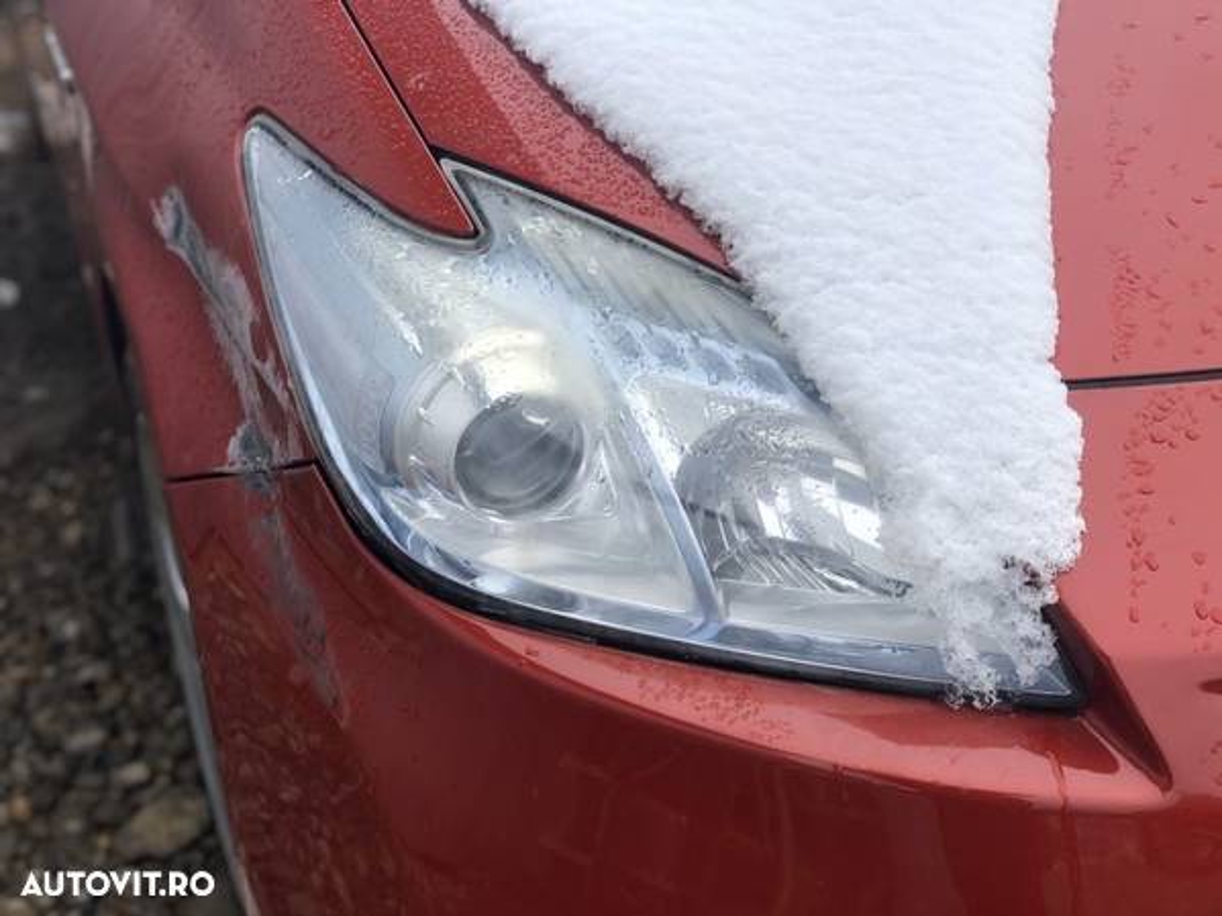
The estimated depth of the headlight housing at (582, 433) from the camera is 127 cm.
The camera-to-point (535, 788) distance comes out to 123 cm.
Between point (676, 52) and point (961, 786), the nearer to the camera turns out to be point (961, 786).
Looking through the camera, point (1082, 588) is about 120 cm away.
